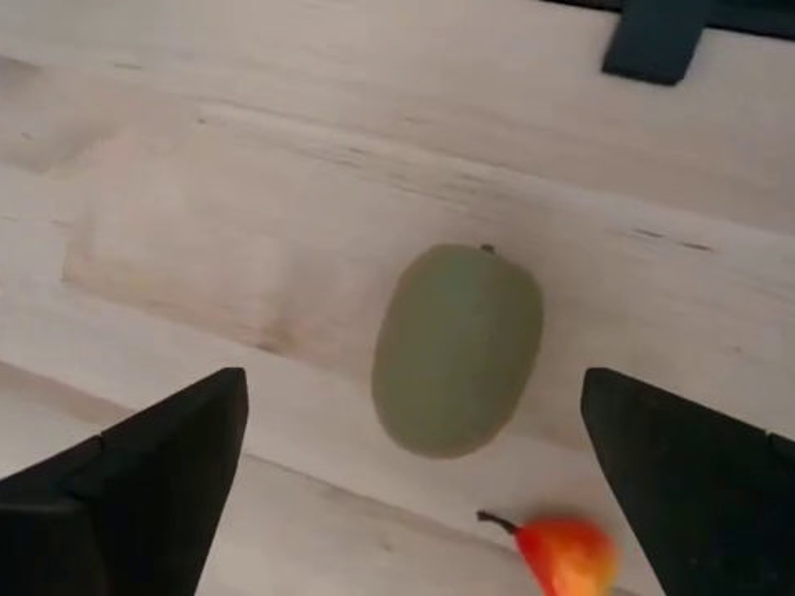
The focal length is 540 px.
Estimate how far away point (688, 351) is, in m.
0.183
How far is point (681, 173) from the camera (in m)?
0.178
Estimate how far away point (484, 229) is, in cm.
19.5
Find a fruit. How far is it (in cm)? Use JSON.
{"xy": [456, 353], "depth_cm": 15.8}
